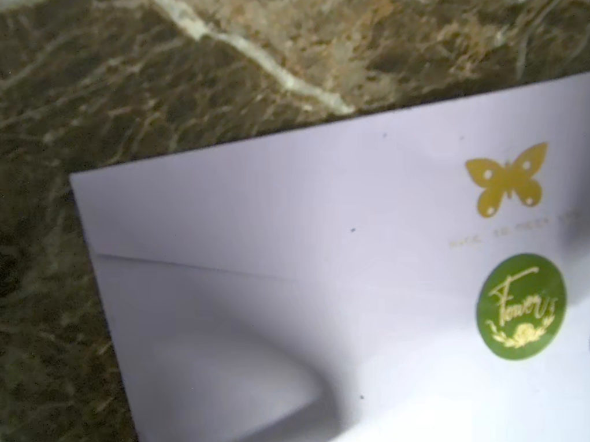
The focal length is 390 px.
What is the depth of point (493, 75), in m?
0.10
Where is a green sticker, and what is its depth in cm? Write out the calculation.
Pixel: (520, 308)
Endpoints: (507, 359), (535, 254)
Size in pixels = √((535 - 507)² + (359 - 254)²) = 109 px
Actual size ≈ 3.1 cm
Distance from the camera = focal length × actual size / size in pixels = 390 × 3.1 / 109 = 11.1 cm
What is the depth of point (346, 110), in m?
0.10
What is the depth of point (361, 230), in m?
0.10
